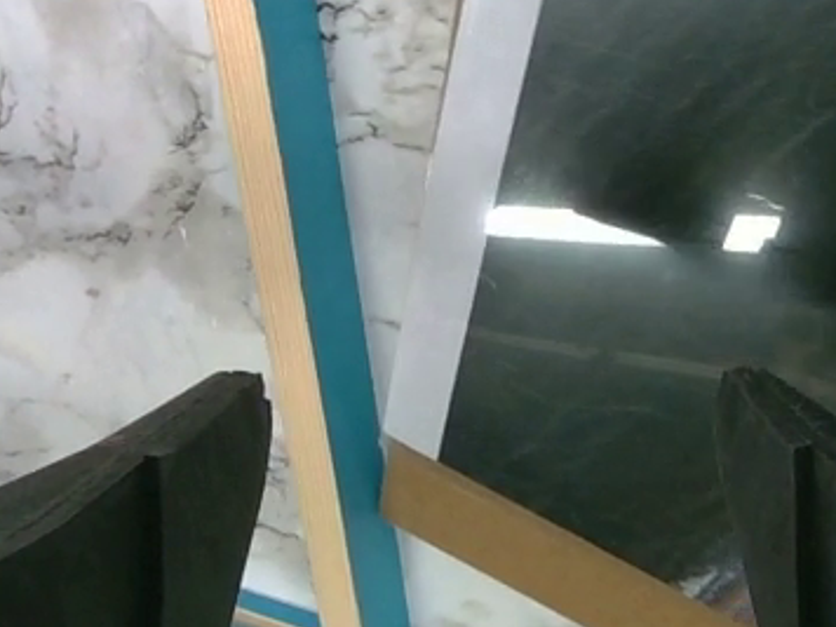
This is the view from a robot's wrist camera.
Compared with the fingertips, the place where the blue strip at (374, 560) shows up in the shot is lower.
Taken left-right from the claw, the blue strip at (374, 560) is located 3.6cm left.
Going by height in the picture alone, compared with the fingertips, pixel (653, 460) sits lower.
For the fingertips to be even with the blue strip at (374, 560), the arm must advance 2.0cm.
